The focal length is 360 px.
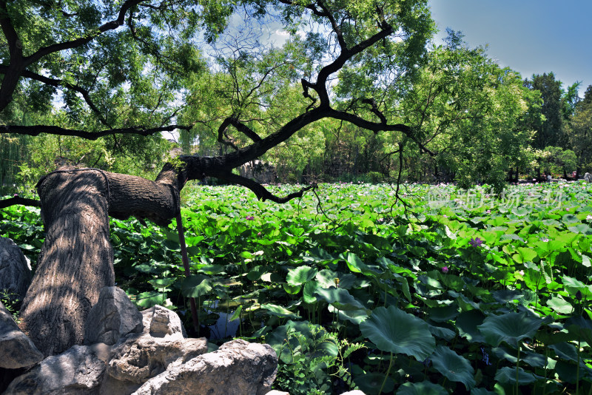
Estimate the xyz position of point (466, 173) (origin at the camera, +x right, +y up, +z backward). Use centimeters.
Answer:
(194, 27, -409)

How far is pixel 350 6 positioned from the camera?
4.41 meters

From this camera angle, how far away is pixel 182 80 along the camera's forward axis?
5.88 meters

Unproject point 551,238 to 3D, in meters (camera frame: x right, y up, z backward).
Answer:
(2.73, -0.44, -3.84)

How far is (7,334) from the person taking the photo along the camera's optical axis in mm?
1605

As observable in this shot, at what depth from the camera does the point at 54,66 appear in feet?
17.5

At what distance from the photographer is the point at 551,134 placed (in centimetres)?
2800

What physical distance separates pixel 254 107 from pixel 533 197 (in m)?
7.16

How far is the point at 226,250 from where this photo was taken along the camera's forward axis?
4207mm

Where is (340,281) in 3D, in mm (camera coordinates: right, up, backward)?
(338, -635, -2721)

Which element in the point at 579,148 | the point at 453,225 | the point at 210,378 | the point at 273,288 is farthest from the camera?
the point at 579,148

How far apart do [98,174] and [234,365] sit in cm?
231

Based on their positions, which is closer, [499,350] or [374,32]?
[499,350]

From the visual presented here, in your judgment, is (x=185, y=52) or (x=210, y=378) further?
(x=185, y=52)

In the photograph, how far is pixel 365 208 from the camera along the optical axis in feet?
21.7

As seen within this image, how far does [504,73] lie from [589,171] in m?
19.6

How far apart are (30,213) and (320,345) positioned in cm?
590

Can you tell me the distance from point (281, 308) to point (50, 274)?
4.75 ft

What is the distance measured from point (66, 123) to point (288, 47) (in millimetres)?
3758

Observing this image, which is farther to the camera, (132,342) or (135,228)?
(135,228)

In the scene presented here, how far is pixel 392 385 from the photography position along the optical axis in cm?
205

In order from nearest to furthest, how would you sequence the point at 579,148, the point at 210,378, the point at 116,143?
the point at 210,378
the point at 116,143
the point at 579,148

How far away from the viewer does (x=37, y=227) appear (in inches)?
188
